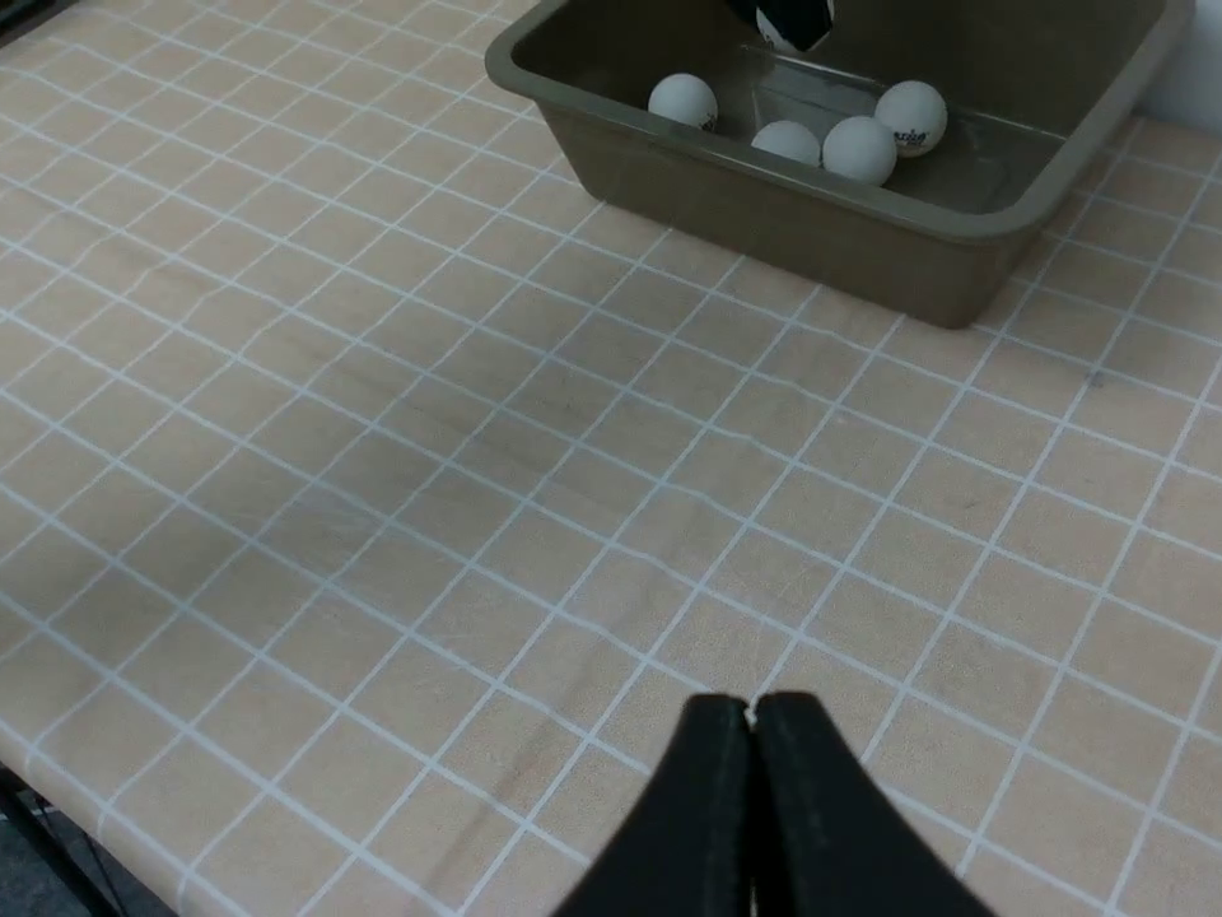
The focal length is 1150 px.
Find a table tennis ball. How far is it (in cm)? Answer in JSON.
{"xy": [861, 148], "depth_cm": 60.8}
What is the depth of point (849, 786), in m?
0.094
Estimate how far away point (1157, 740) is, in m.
0.428
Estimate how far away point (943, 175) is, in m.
0.641
